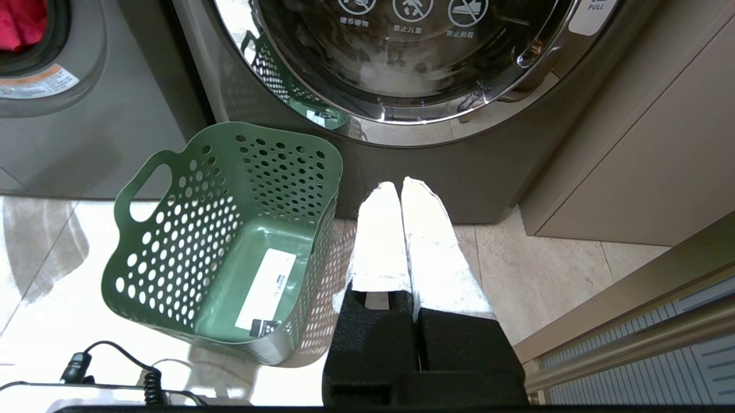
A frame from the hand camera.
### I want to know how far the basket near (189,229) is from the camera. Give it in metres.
About 0.679 m.

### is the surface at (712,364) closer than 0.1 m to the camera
No.

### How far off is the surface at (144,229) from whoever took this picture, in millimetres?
About 563 mm.

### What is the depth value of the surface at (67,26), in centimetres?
About 57.1 cm.

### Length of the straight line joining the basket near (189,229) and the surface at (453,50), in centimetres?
About 54.3 cm.

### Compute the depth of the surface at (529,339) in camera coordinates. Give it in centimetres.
About 66.4 cm.

